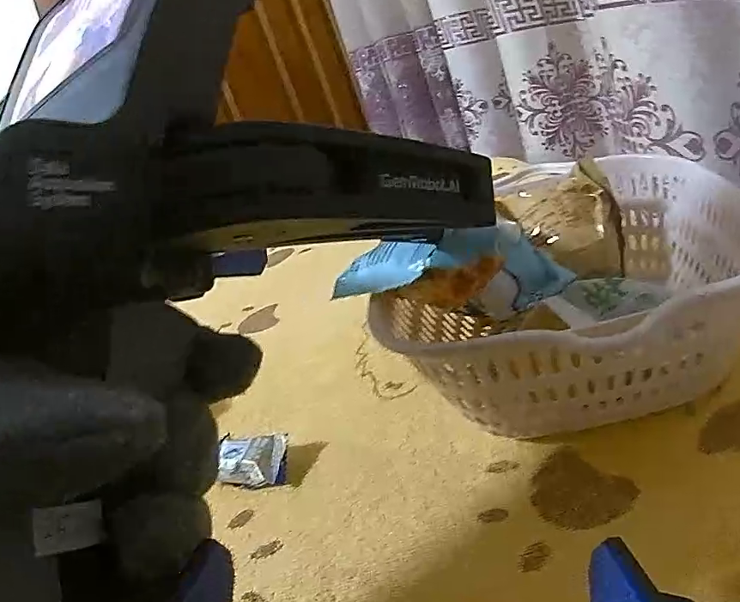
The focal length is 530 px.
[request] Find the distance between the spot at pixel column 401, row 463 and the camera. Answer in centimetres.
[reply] About 22.4cm.
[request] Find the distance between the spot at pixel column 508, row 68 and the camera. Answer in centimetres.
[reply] About 54.8cm.
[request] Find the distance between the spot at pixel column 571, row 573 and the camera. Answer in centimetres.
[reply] About 14.8cm.
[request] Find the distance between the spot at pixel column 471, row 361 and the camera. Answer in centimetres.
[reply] About 16.6cm.
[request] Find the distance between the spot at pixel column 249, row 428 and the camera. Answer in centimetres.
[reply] About 28.8cm.
